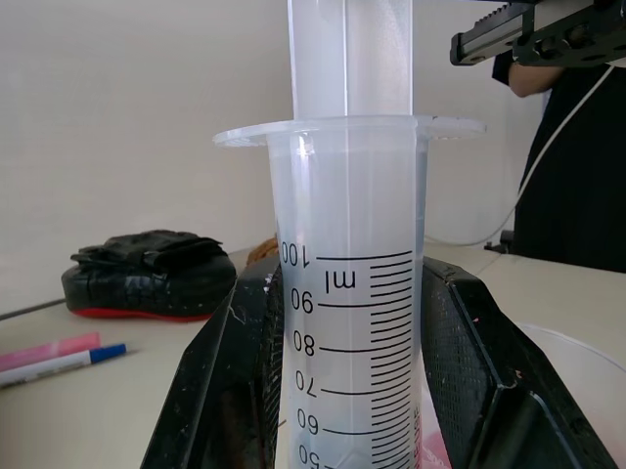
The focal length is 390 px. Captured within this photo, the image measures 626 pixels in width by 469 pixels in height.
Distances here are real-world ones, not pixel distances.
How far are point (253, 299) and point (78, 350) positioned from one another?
0.38 m

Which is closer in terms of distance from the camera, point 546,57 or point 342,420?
point 342,420

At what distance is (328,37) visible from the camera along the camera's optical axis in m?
0.08

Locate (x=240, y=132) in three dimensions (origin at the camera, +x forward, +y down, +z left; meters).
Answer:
(0.086, -0.023, 0.016)

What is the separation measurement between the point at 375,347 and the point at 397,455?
0.03m

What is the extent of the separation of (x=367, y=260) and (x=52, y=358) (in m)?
0.39

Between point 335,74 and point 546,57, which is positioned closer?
point 335,74

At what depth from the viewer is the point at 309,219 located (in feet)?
0.27

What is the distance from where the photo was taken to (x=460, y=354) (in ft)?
0.22

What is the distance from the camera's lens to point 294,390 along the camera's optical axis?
0.09 m

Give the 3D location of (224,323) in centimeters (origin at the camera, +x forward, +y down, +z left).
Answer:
(6.9, 1.6, 1.6)

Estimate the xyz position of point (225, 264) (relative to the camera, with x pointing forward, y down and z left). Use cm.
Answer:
(49.6, 3.8, 11.1)

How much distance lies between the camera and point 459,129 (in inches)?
3.38

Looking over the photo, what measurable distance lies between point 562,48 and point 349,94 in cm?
7.4

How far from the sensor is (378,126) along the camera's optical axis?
7.8cm

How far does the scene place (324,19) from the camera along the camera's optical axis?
0.08 meters

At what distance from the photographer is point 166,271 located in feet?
1.44

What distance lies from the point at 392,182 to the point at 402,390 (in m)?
0.05

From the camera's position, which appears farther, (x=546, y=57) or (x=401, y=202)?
(x=546, y=57)

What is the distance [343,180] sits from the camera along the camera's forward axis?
0.260 feet
